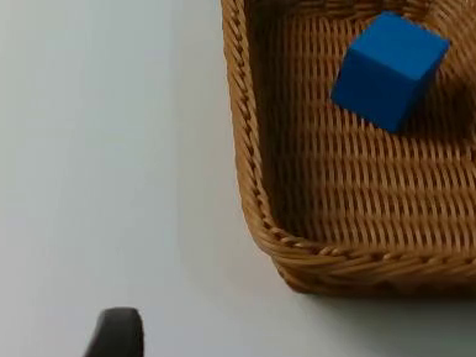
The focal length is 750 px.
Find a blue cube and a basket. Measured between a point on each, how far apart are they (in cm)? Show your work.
Blue cube: pixel (390, 71), depth ≈ 48.7 cm
Basket: pixel (371, 190), depth ≈ 48.7 cm
Offset in the image plane ≈ 7.8 cm
Depth offset = 48.7 - 48.7 = 0.0 cm
Straight-line distance = √(offset in the image plane² + depth offset²) = √(7.8² + 0.0²) = 7.8 cm
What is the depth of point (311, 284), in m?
0.44
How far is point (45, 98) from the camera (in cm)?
54.7
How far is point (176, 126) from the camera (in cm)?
53.3
